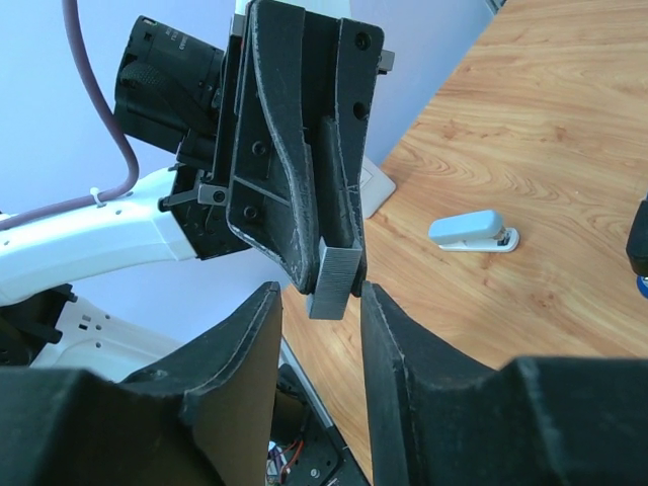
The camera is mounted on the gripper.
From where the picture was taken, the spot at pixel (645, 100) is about 47.8 centimeters away.
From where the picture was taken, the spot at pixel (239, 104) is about 19.7 centimeters away.
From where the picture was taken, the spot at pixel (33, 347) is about 38.3 centimeters away.
